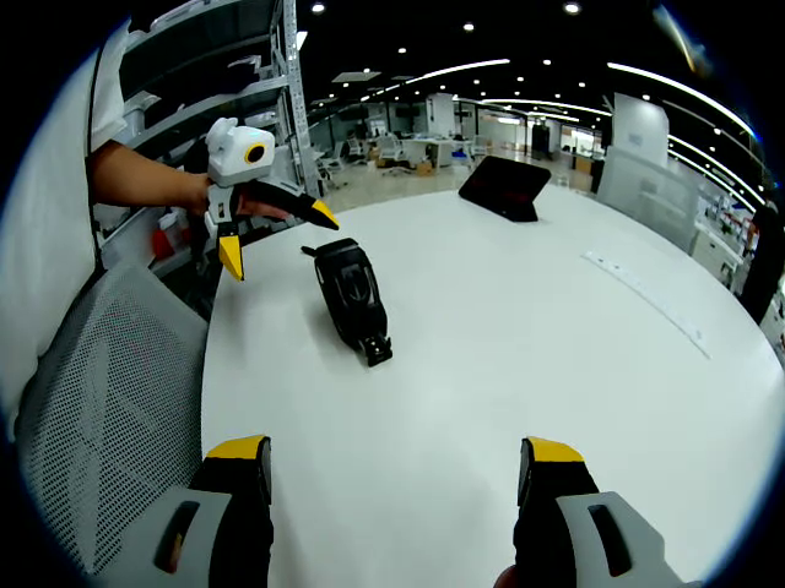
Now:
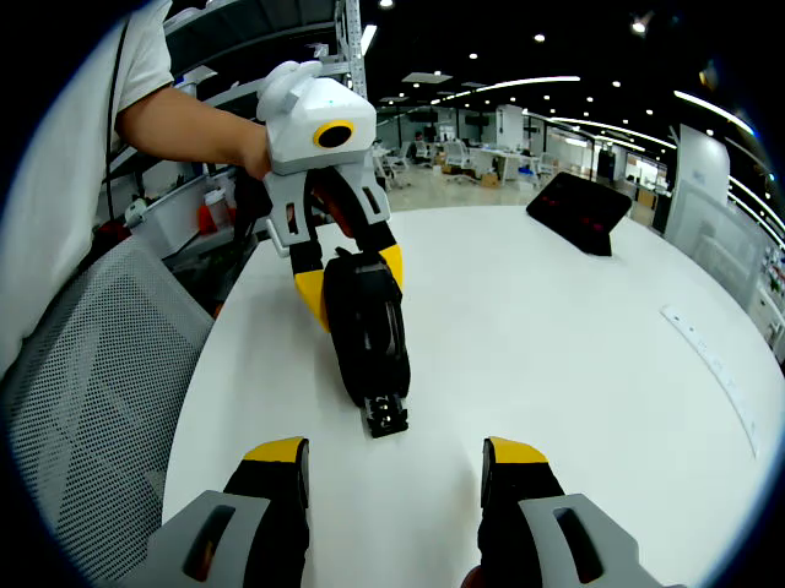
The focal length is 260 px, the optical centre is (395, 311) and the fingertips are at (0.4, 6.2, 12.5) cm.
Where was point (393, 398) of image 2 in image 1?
[378, 336]
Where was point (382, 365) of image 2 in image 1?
[369, 311]
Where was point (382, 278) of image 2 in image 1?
[358, 253]
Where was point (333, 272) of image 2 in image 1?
[317, 256]
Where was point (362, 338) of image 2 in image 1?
[353, 290]
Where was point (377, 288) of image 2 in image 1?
[356, 259]
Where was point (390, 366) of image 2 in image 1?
[372, 313]
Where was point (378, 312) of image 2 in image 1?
[360, 274]
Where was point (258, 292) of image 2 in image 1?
[242, 288]
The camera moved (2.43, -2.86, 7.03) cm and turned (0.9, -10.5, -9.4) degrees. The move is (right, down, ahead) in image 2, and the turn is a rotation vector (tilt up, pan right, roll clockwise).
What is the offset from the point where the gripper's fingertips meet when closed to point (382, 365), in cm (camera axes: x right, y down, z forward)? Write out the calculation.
In image 1: (369, 311)
Lens distortion: small
Without the rotation = (369, 311) rotated by (-0.9, 10.5, 9.4) degrees = (417, 315)
Disparity in y = 315 - 365 = -50 px
Pixels from centre = 315 - 311 = 4 px
Depth = (focal length × move down - pixels from centre × move ahead) / disparity = (260 × (-2.86) - 4 × 7.03) / (-50) = (-743.6 - 28.12) / (-50) = -771.72 / (-50) = 15.4 cm
Right of the camera = (x - centre x) × depth / focal length = (382 - 395) × 15.4 / 260 = -0.8 cm
Down from the camera = (y - centre y) × depth / focal length = (365 - 311) × 15.4 / 260 = 3.2 cm
Offset = (right, down, depth) - fingertips = (-0.8, 3.2, 15.4) - (0.4, 6.2, 12.5) = (-1.2, -3.0, 2.9) cm
Between the fingers? no
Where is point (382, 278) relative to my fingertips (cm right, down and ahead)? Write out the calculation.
In image 1: (358, 253)
Lens distortion: small
Without the rotation = (358, 253) rotated by (-0.9, 10.5, 9.4) degrees = (415, 256)
Disparity in x = 415 - 382 = 33 px
Pixels from centre = 415 - 395 = 20 px
Depth = (focal length × move right - pixels from centre × move ahead) / disparity = (260 × 2.43 - 20 × 7.03) / 33 = (631.8 - 140.6) / 33 = 491.2 / 33 = 14.9 cm
Right of the camera = (x - centre x) × depth / focal length = (382 - 395) × 14.9 / 260 = -0.7 cm
Down from the camera = (y - centre y) × depth / focal length = (278 - 311) × 14.9 / 260 = -1.9 cm
Offset = (right, down, depth) - fingertips = (-0.7, -1.9, 14.9) - (0.4, 6.2, 12.5) = (-1.1, -8.1, 2.4) cm
Between the fingers? no
